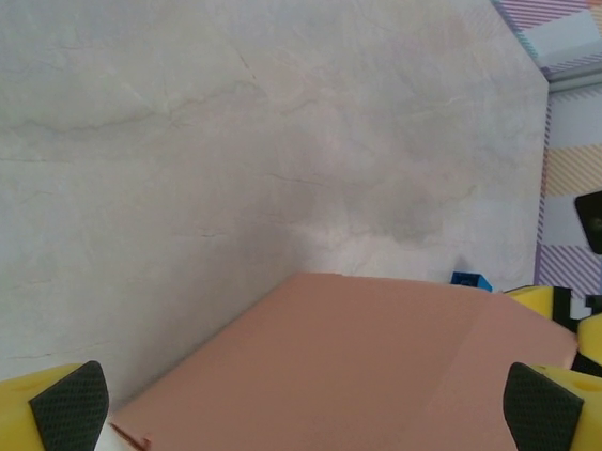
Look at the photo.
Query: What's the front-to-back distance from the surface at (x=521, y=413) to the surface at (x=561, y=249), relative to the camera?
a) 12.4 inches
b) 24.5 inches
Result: b
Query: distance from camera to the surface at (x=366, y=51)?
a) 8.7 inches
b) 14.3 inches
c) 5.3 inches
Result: b
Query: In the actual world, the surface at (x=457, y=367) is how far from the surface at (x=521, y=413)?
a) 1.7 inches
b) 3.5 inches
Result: b
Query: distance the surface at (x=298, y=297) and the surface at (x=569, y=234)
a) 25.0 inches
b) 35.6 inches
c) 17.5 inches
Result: a
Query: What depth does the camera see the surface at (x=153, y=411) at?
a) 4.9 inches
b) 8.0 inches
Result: b
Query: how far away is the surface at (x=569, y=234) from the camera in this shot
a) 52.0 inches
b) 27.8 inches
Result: b
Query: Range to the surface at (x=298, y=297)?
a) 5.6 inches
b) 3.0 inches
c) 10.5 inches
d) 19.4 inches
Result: c
